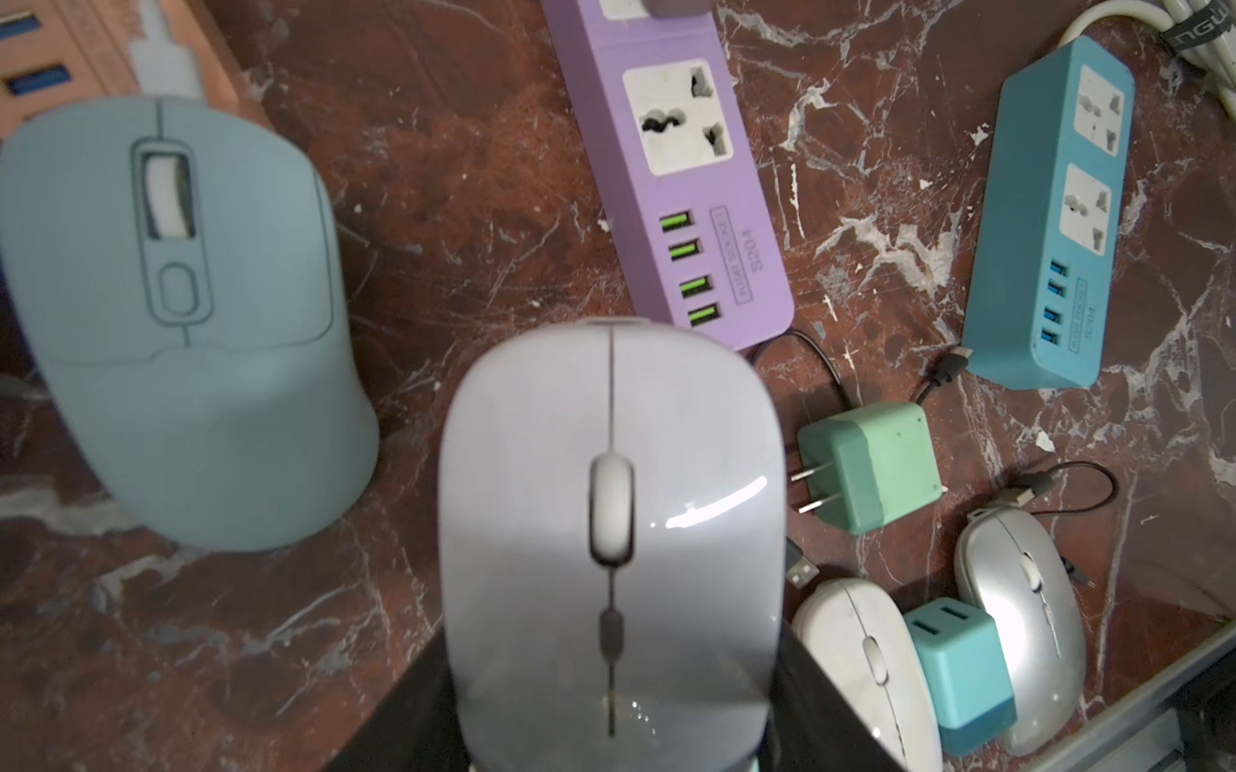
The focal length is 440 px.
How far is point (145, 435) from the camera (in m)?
0.093
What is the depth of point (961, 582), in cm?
20.6
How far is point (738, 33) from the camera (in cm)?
19.3
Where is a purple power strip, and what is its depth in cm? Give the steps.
Position in the image: (740, 307)
Opposite edges: (598, 187), (747, 142)
Size in the image = sqrt((747 - 598)^2 + (187 - 142)^2) = 156 px
Real size: about 5.6 cm
Distance = focal length * real size / size in the image = 440 * 5.6 / 156 = 15.8 cm
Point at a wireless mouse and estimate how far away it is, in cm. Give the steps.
Position in the image: (611, 473)
Opposite edges: (439, 546), (784, 544)
Size in the image = sqrt((784 - 439)^2 + (546 - 544)^2) = 345 px
Real size: about 5.3 cm
Distance = focal length * real size / size in the image = 440 * 5.3 / 345 = 6.8 cm
